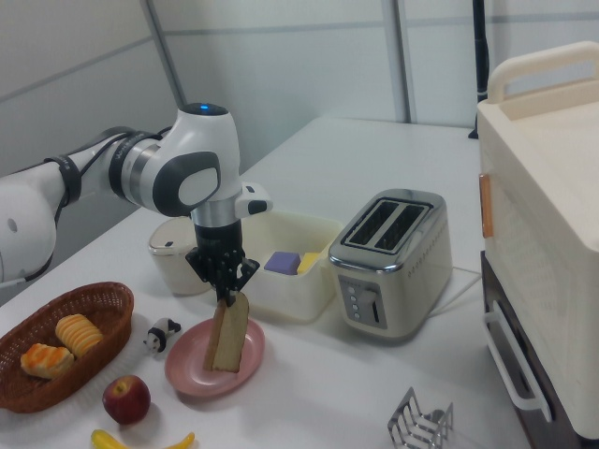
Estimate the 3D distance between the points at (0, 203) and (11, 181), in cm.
5.5
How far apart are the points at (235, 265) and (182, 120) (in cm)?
26.4
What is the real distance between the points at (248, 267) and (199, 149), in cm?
23.7
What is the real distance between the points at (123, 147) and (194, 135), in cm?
10.1
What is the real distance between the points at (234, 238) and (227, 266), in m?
0.059
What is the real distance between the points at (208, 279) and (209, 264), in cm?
4.4
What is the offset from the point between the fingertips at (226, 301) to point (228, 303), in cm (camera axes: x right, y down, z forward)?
0.5, 0.1, -1.6
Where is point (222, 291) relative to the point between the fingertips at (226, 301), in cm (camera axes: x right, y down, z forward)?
-0.7, -1.9, -1.0
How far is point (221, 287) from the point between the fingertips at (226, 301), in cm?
3.2
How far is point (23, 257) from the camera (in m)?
0.589
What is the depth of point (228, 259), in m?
0.932
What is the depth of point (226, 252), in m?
0.906
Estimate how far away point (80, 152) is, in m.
0.778
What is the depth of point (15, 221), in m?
0.579
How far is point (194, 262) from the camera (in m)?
0.968
